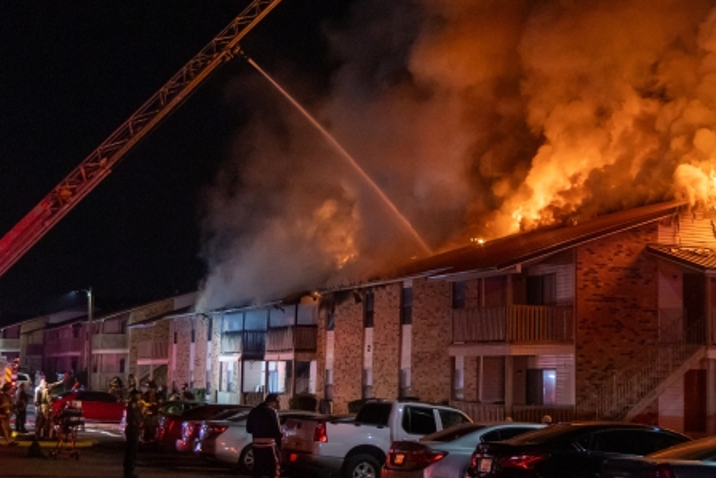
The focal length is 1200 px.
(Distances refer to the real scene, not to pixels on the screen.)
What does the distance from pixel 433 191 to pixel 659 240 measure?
12.0m

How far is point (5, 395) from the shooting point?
2921 cm

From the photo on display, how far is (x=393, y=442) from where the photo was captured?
670 inches

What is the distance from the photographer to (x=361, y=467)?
18.7 m

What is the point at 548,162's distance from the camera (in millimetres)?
36378

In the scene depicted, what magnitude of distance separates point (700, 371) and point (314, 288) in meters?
15.5

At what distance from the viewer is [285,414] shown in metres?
20.6

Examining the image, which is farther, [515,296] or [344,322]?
[344,322]

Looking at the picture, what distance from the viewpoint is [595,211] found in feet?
117

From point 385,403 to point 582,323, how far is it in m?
10.9

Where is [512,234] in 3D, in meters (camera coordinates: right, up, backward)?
(4.86, 0.15, -37.68)

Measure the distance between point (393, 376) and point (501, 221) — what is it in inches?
257

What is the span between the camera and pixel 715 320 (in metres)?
28.1

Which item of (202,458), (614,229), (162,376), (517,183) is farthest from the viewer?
(162,376)

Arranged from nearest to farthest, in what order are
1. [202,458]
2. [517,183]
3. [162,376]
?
[202,458] < [517,183] < [162,376]

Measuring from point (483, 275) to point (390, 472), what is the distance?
14.4 metres

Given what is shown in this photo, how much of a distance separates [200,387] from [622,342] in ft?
88.6

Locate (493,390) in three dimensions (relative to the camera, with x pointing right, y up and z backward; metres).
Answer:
(3.64, -4.09, -32.34)

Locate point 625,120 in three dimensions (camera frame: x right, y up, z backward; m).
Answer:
(7.67, 3.39, -34.04)

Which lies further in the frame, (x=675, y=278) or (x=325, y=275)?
(x=325, y=275)

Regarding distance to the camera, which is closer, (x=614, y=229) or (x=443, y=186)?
(x=614, y=229)

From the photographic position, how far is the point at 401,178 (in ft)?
138

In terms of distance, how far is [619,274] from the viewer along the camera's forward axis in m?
29.4
